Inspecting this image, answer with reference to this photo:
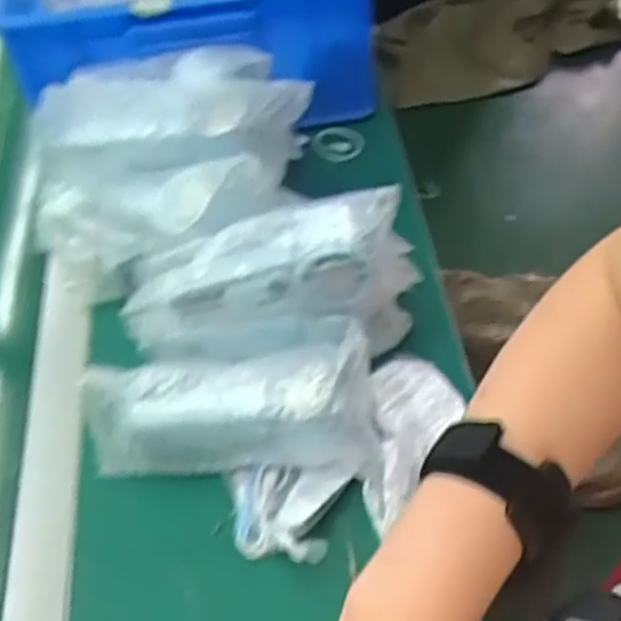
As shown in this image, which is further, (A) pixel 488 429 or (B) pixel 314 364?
(B) pixel 314 364

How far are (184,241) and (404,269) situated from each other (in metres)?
0.16

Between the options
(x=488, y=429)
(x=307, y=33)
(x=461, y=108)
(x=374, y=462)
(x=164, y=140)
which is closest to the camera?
(x=488, y=429)

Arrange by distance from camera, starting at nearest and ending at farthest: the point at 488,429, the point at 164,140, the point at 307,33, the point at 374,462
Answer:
the point at 488,429, the point at 374,462, the point at 164,140, the point at 307,33

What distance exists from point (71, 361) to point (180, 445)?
7.13 inches

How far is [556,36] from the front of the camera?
210.6 centimetres

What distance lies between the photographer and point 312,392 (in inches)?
21.40

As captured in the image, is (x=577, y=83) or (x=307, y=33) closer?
(x=307, y=33)

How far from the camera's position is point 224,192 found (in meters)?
0.58

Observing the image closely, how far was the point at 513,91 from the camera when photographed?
2.06 metres

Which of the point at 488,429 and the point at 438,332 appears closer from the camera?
the point at 488,429

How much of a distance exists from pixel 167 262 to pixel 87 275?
5.07 inches

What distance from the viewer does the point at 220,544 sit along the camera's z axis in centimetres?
57.4

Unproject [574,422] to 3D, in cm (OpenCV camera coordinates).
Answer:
(11.9, 5.0, 35.5)

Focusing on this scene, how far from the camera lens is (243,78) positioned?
672mm

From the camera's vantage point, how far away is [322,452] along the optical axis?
0.56m

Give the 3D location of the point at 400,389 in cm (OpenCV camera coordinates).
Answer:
(6.7, 5.9, 59.6)

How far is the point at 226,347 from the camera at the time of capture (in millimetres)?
609

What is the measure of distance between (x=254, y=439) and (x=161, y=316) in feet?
0.37

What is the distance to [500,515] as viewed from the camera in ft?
1.06

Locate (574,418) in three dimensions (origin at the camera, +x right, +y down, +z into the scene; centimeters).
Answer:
(11.9, 4.9, 35.5)

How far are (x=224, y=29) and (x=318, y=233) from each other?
267 millimetres

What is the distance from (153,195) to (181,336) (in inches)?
5.28
